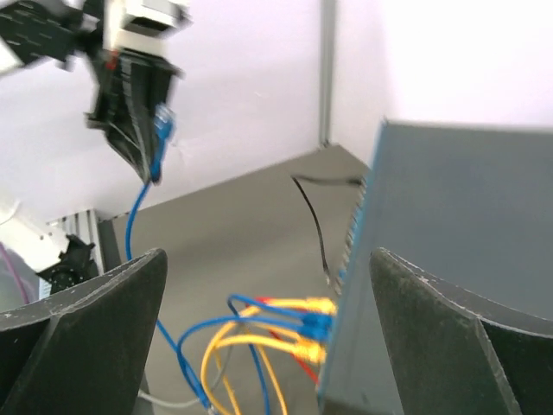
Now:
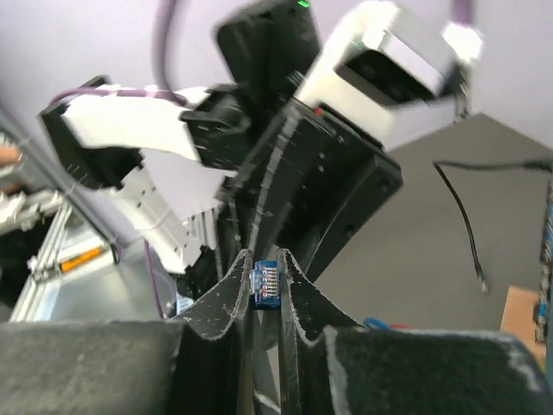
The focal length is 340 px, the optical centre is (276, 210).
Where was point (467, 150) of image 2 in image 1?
[324, 172]
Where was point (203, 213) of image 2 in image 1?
[76, 214]
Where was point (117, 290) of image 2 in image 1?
out of view
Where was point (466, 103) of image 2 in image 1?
[327, 134]
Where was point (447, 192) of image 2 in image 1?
[307, 205]
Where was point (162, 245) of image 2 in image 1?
[27, 240]
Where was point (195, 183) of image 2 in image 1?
[69, 182]
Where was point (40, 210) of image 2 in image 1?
out of view
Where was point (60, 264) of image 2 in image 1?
out of view
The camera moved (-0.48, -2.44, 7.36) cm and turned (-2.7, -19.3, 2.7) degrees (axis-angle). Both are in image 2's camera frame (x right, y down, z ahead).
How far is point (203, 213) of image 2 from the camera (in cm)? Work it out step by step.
Match in image 1: (76, 214)
Lens distortion: small
Without the rotation = (76, 214) rotated by (2.7, 19.3, -2.7) degrees = (209, 204)
Shift in y = 204 - 213 = -9 px, too small to triangulate
Estimated depth: about 93.8 cm
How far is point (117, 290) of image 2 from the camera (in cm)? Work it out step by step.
Match in image 1: out of view, so can't triangulate
Estimated depth: about 82.2 cm
